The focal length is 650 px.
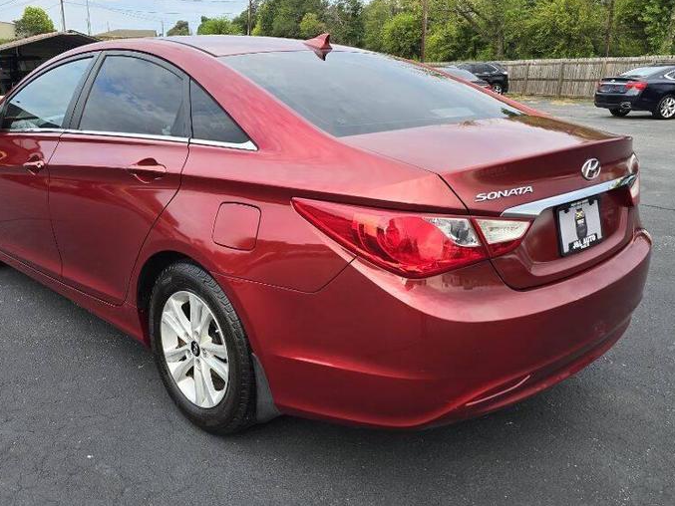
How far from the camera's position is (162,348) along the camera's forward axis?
9.12 feet

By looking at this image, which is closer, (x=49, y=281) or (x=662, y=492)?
(x=662, y=492)

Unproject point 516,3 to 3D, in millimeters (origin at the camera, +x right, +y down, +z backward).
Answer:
(12137, -16976, -45278)

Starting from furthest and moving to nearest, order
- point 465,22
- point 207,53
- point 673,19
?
1. point 465,22
2. point 673,19
3. point 207,53

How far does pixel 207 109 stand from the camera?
2583 mm

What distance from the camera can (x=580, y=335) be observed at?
2298mm

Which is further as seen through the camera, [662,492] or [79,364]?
[79,364]

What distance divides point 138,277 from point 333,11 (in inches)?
2875

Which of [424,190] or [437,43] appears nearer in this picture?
[424,190]

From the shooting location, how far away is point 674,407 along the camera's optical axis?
2971 millimetres

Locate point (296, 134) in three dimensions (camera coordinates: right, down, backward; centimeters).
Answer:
(-15, -42, -229)

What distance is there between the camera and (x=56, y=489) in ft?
7.53

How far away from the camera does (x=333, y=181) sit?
82.1 inches

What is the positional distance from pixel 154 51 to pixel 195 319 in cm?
128

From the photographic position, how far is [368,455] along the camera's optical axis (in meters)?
2.57

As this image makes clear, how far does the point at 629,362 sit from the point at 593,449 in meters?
0.92

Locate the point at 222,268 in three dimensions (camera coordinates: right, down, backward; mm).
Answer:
(-411, 55, -2310)

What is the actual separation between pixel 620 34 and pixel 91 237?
47.1 metres

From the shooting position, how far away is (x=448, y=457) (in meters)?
2.57

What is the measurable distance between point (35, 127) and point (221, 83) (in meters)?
1.54

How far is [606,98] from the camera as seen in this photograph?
18.8 meters

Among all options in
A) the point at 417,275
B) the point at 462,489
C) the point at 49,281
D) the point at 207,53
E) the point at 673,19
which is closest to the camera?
the point at 417,275

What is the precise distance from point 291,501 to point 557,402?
135cm
